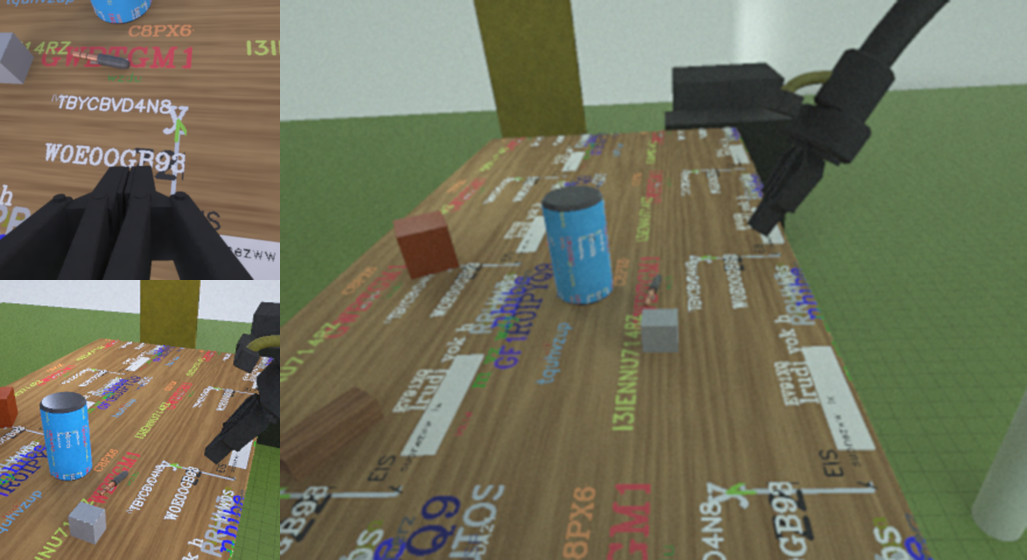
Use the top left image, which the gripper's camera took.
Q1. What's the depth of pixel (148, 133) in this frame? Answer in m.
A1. 0.192 meters

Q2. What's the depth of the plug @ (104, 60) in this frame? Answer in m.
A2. 0.218 meters

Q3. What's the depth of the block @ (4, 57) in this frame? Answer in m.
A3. 0.210 meters

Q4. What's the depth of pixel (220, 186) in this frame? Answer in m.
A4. 0.166 meters

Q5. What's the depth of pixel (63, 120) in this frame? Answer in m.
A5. 0.212 meters

